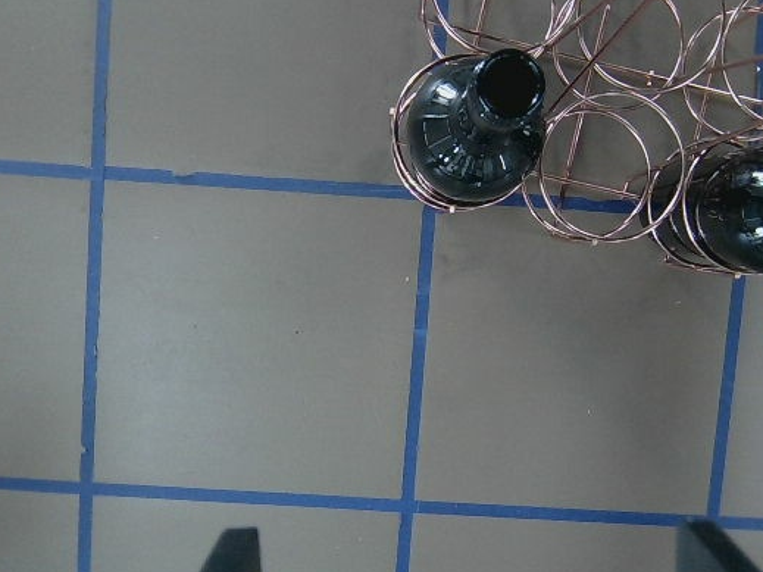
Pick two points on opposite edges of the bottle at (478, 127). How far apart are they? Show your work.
Actual span: about 6.8 cm
Endpoints: (407, 127), (543, 127)
Span in the image = 543 - 407 = 136 px
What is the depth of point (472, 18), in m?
0.495
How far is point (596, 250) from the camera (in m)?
0.512
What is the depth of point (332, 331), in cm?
51.2
